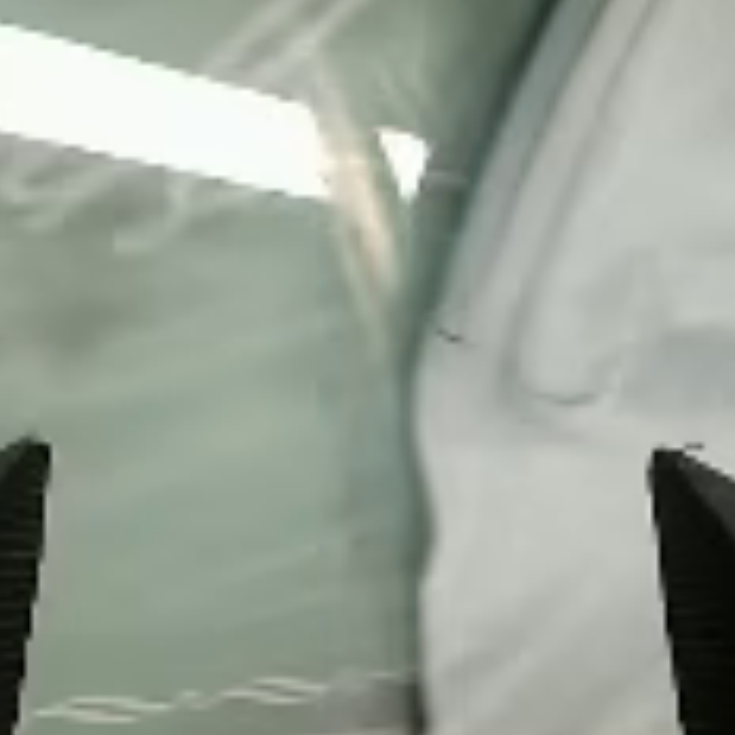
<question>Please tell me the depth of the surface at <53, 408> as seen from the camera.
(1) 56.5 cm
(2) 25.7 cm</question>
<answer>2</answer>
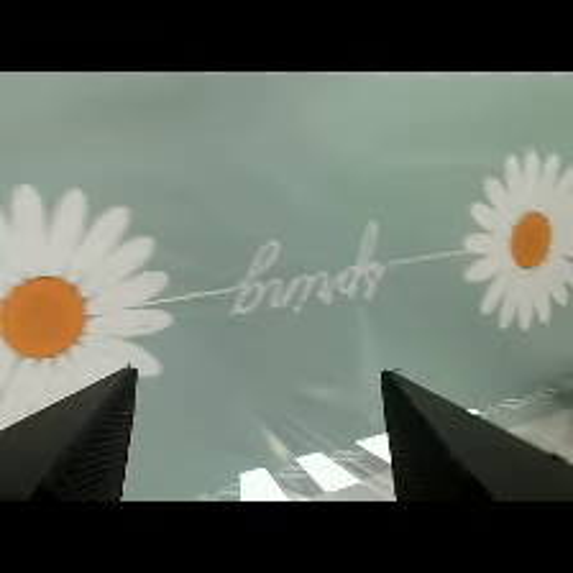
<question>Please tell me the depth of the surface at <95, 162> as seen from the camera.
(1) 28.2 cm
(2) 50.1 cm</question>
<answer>1</answer>
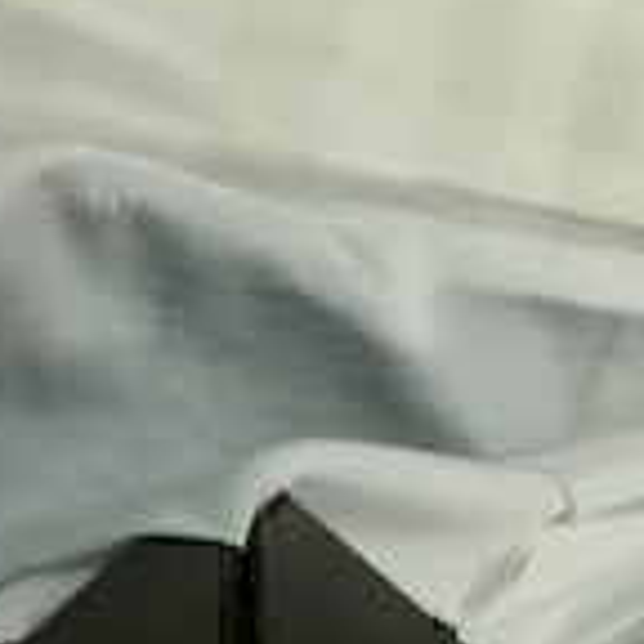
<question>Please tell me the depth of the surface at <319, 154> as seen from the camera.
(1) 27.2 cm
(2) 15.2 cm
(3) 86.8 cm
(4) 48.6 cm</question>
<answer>1</answer>
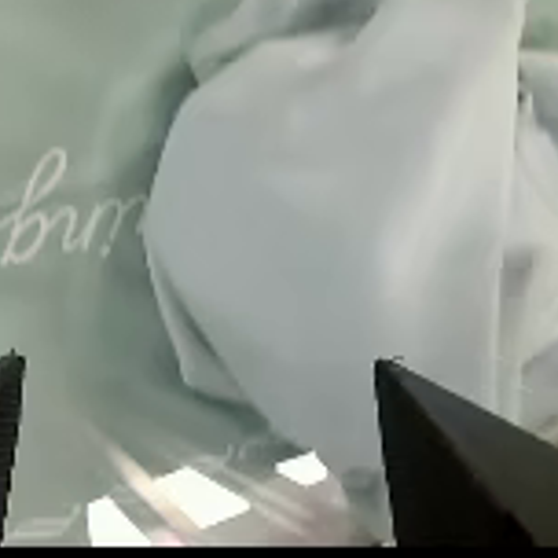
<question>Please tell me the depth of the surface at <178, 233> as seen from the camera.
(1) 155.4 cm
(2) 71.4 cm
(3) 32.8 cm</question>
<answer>3</answer>
